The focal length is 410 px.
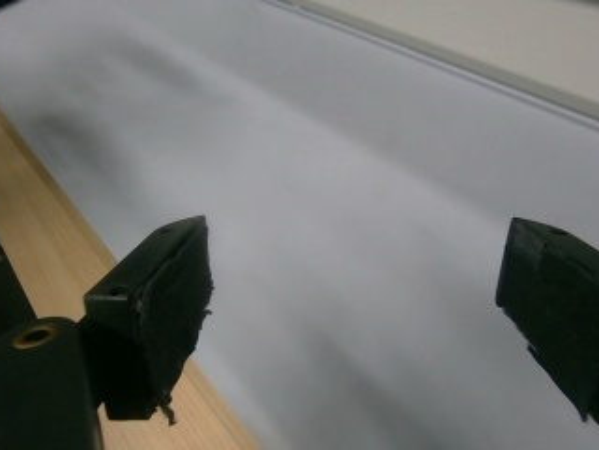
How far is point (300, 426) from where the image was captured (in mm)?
155

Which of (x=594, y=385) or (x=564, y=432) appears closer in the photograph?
(x=594, y=385)

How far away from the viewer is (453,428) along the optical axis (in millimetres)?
144

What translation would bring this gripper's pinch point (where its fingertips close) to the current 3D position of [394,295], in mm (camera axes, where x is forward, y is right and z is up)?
(65, 29, -24)

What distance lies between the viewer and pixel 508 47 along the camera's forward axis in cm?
23.5

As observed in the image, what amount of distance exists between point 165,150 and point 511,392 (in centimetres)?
22.6

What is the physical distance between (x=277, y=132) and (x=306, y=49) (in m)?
0.085

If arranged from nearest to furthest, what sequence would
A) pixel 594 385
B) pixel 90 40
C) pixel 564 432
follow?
pixel 594 385
pixel 564 432
pixel 90 40

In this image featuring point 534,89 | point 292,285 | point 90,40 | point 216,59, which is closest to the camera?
point 292,285

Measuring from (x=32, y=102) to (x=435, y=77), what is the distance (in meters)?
0.302

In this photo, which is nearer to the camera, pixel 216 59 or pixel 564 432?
pixel 564 432

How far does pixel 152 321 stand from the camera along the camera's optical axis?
0.069 meters

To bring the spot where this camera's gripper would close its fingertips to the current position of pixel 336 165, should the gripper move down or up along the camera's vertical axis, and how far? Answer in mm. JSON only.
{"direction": "up", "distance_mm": 39}

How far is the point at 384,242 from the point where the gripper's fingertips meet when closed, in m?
0.086

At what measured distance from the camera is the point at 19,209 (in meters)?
0.257

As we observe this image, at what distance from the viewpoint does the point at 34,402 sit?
5.2 cm

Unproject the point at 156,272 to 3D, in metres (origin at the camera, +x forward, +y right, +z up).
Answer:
(0.072, -0.025, -0.008)

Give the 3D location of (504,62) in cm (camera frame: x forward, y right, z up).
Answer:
(22.9, 11.8, 9.3)

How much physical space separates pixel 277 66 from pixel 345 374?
21.6 cm

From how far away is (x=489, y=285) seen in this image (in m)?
0.171

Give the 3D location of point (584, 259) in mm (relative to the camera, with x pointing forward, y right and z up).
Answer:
(73, 53, -6)

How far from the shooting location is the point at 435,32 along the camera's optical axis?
258 millimetres

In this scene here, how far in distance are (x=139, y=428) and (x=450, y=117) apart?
22.6 cm

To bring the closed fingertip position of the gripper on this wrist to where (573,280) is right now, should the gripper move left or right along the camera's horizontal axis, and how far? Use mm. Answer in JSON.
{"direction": "right", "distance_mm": 38}

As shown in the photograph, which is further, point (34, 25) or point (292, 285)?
point (34, 25)

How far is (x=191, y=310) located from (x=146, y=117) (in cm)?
23.4

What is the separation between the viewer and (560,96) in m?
0.211
